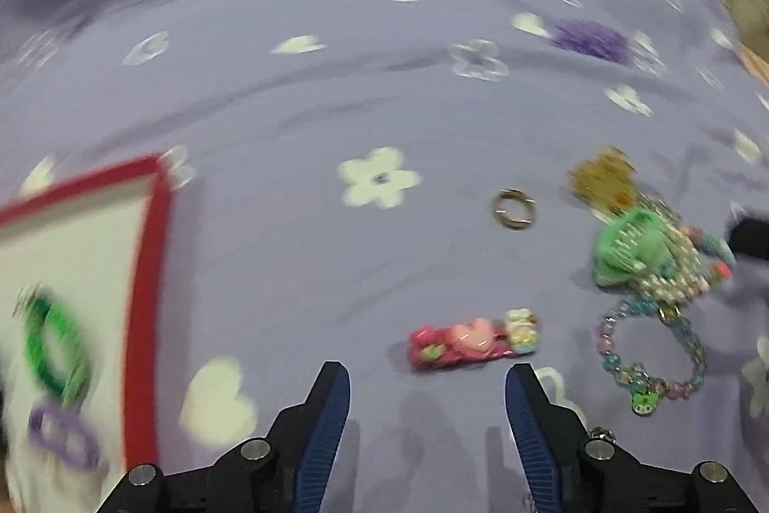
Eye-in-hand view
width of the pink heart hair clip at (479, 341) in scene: 1.8 cm
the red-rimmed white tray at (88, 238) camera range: 18.4 cm
